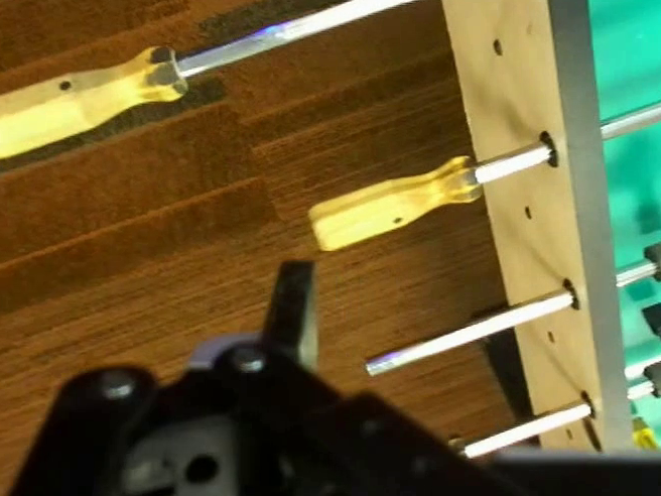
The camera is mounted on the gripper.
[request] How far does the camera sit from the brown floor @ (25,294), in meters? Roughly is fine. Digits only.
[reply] 1.50
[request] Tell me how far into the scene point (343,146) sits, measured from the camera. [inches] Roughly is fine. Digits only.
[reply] 56
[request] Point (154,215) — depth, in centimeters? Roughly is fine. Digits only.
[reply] 144
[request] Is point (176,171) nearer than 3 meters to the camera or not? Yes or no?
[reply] yes
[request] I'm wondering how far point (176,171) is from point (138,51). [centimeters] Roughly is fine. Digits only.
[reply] 24
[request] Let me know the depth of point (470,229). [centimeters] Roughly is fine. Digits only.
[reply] 157
